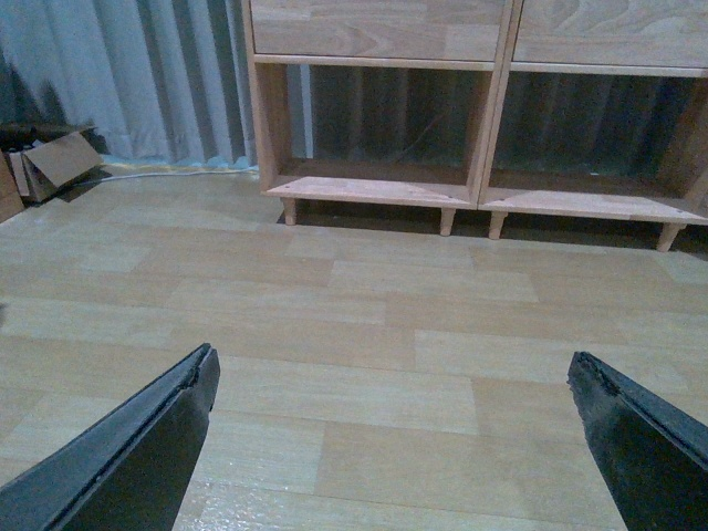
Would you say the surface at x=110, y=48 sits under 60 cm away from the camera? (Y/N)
N
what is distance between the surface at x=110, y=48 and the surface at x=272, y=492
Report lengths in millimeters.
1444 mm
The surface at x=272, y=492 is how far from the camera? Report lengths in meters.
0.615 m
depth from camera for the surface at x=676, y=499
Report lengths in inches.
2.9 in
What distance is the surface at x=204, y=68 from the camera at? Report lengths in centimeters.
143.9 cm
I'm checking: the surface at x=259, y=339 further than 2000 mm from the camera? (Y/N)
N
